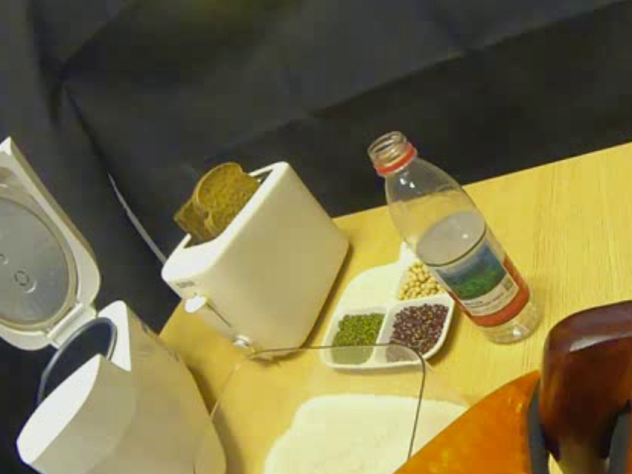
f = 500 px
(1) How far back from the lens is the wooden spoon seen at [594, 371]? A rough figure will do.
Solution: 9 cm.
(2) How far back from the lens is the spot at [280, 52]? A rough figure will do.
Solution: 78 cm.
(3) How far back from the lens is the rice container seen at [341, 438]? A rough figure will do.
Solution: 43 cm.
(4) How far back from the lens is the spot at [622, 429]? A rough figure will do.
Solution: 9 cm.
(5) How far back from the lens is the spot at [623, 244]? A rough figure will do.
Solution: 39 cm.
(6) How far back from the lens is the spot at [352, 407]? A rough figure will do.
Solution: 45 cm.
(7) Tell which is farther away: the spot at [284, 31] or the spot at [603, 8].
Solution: The spot at [284, 31].
